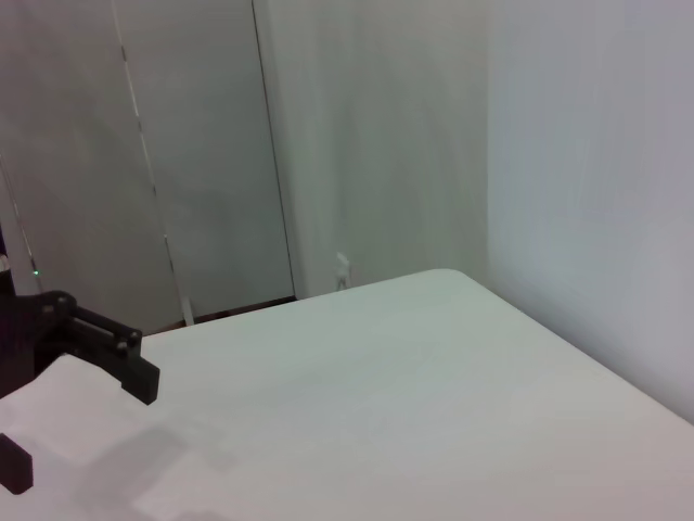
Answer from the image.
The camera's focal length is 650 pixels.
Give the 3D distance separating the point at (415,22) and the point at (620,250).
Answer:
375 mm
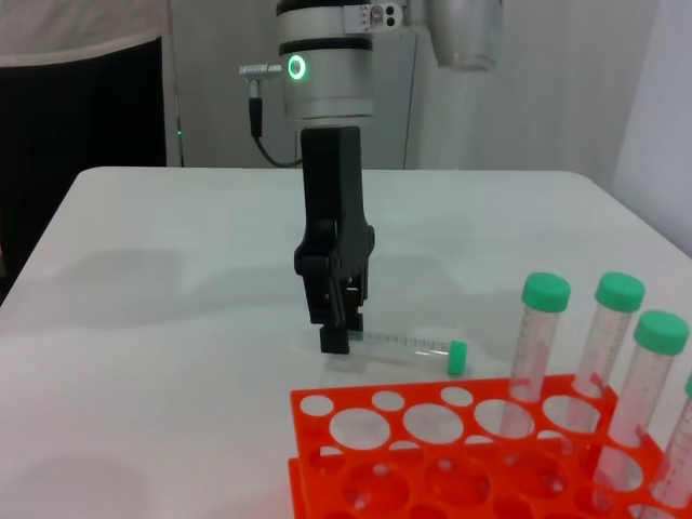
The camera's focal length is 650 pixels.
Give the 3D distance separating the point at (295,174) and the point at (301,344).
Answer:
331 mm
